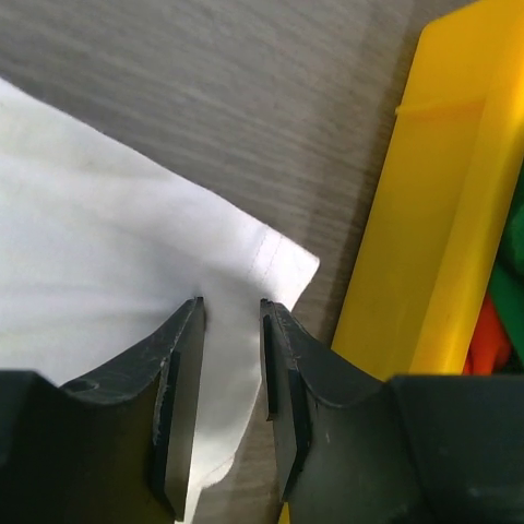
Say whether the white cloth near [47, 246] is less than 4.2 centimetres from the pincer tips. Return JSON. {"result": false}
